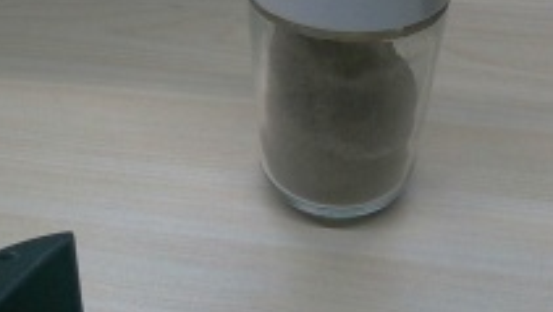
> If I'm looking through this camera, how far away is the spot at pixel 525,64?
I'd estimate 26.3cm.
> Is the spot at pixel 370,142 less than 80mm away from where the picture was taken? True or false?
False
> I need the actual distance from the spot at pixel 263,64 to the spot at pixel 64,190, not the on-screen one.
Looks like 9.4cm.
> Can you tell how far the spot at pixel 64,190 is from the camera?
Maybe 21.0cm.
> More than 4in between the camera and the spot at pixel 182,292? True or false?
True
